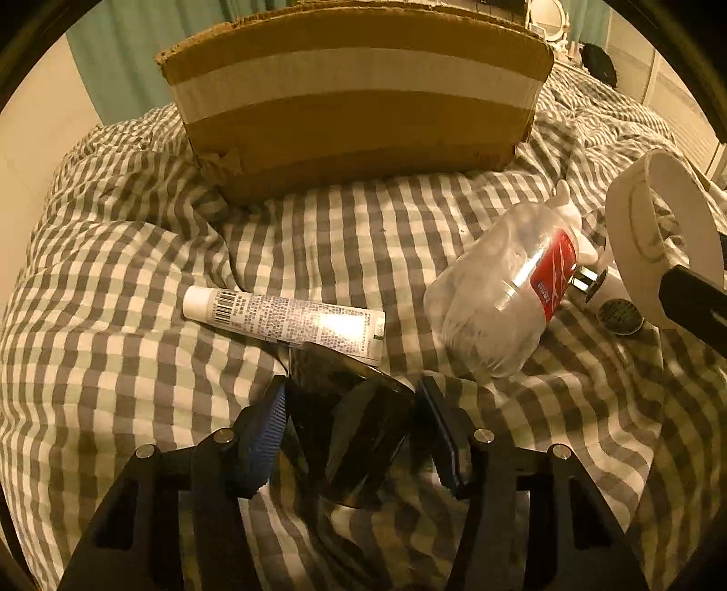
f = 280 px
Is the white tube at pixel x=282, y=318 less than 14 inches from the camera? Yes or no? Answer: yes
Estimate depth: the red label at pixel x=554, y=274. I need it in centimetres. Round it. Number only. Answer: 11
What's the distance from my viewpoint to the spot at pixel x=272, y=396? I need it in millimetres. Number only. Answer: 97
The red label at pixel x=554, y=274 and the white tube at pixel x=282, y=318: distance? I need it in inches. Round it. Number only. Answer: 6
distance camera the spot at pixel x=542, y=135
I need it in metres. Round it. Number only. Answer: 0.23
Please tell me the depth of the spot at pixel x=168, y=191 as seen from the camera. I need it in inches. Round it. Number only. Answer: 7
